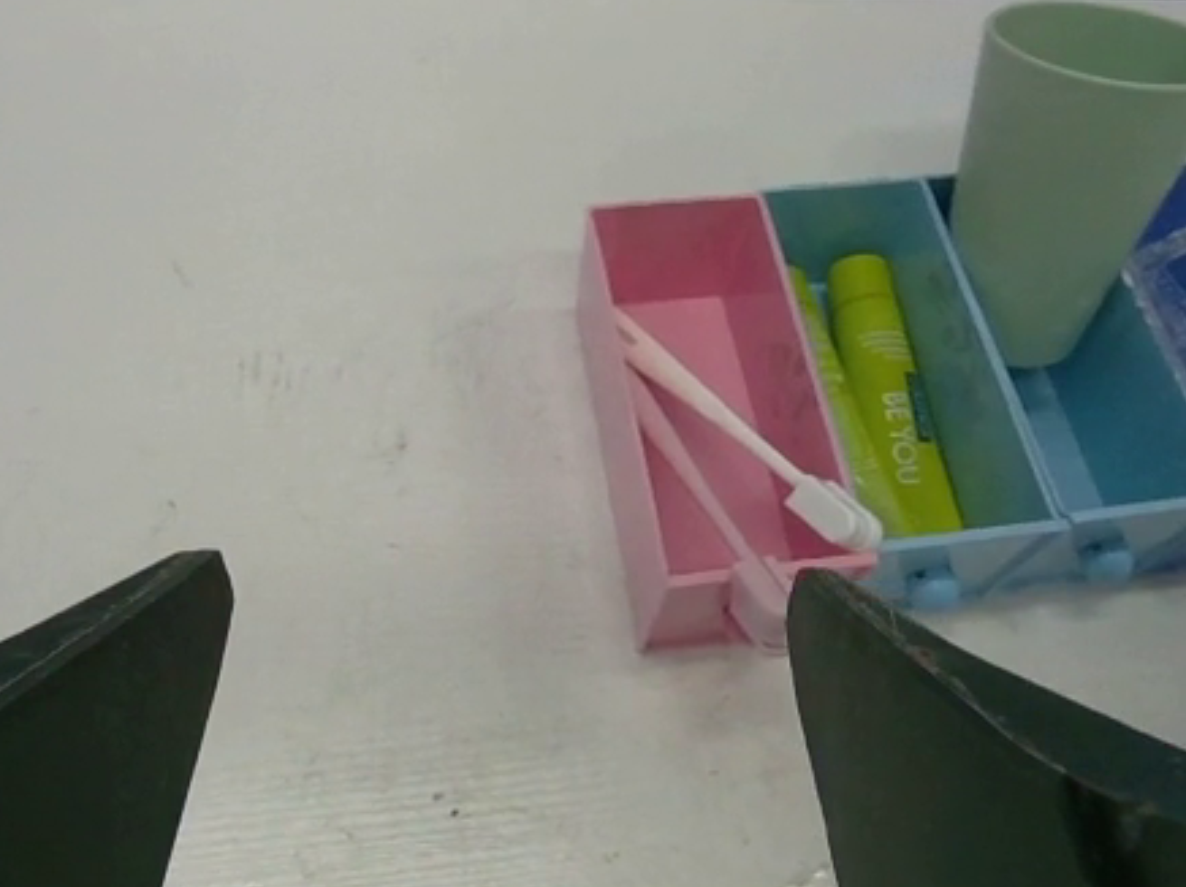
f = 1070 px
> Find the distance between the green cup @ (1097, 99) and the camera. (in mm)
359 millimeters or so.
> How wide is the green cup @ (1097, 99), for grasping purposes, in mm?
Somewhere near 77 millimeters.
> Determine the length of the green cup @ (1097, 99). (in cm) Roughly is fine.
About 12 centimeters.
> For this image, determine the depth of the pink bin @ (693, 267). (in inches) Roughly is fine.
Roughly 19 inches from the viewpoint.
